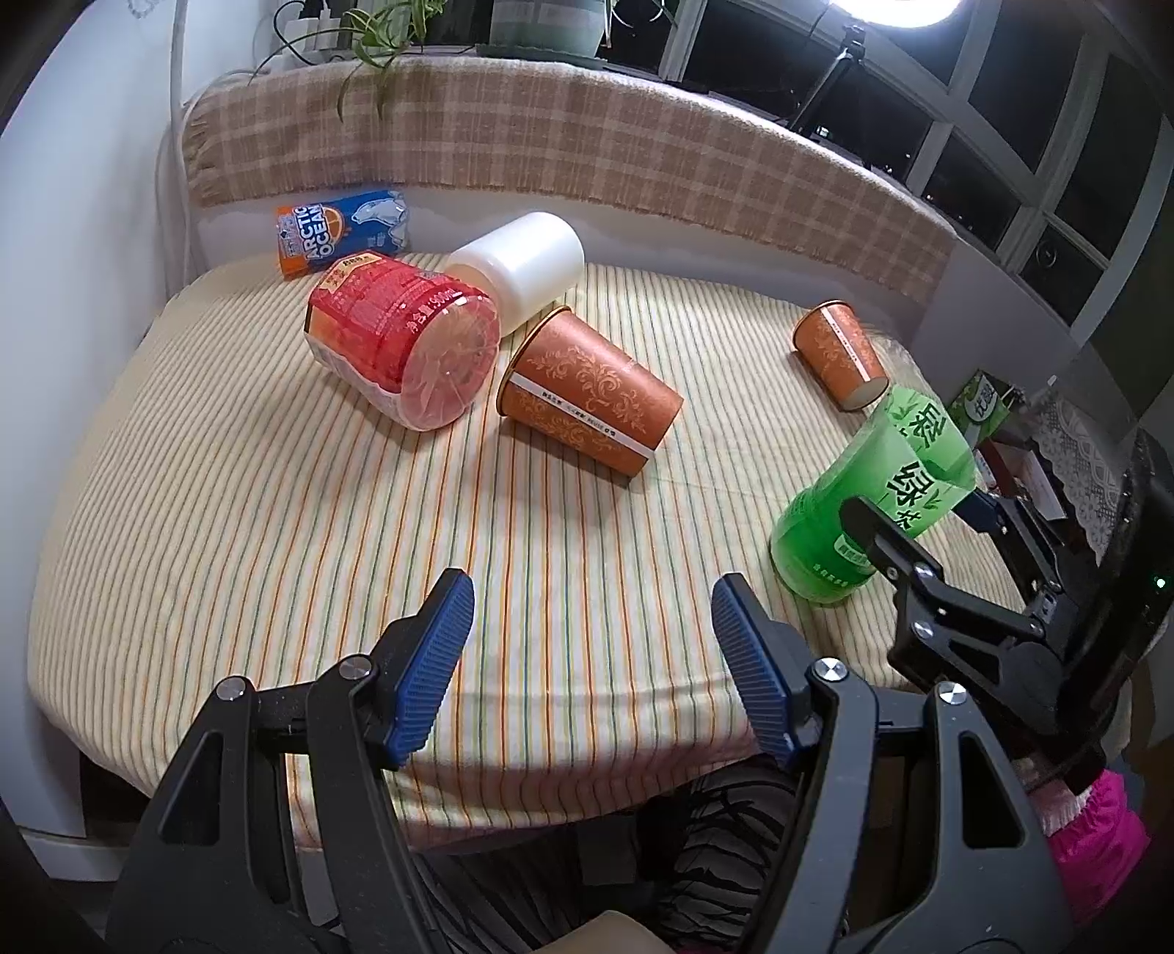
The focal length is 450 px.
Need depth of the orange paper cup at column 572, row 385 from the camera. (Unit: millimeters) 217 millimetres
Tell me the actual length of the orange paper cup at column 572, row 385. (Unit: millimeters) 83 millimetres
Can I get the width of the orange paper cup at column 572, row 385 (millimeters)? 57 millimetres
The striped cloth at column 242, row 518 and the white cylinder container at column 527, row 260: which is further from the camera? the white cylinder container
